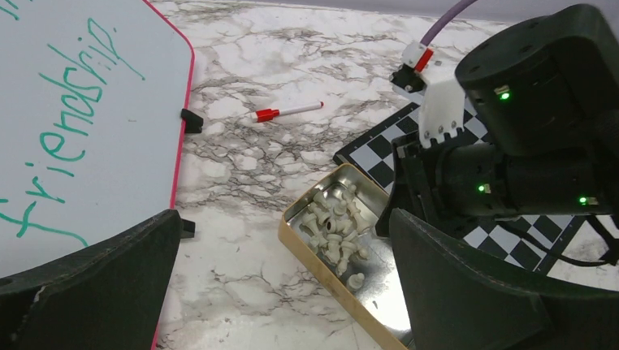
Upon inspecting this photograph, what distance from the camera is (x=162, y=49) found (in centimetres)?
44.3

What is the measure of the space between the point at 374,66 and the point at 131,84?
38.8cm

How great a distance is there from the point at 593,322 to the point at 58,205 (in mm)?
331

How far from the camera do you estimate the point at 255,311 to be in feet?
1.202

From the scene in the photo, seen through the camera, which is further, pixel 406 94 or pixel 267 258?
pixel 267 258

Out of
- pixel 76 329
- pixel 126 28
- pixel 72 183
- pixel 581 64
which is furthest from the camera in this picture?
pixel 126 28

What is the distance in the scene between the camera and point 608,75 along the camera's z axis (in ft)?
0.575

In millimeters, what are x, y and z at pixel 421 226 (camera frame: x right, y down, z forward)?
(38, 18, 119)

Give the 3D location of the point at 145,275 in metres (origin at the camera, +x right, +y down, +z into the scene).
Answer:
(-0.053, 0.033, 0.113)

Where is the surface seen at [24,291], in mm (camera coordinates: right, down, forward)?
(-54, 22, 64)

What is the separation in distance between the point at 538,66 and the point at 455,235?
15.8 cm

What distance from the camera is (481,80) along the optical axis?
0.639 ft

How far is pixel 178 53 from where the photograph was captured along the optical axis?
47.0cm

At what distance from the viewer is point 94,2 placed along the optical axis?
0.367 m

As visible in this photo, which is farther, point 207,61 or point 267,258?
point 207,61

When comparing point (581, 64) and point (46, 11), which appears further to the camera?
point (46, 11)

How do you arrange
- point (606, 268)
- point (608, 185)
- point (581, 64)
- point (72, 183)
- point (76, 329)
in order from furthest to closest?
point (606, 268) → point (72, 183) → point (608, 185) → point (581, 64) → point (76, 329)

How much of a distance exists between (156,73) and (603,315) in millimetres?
460

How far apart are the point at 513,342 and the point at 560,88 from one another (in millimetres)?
168

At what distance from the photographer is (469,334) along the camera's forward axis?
0.270 ft

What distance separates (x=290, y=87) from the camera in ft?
1.775

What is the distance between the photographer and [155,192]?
368 mm
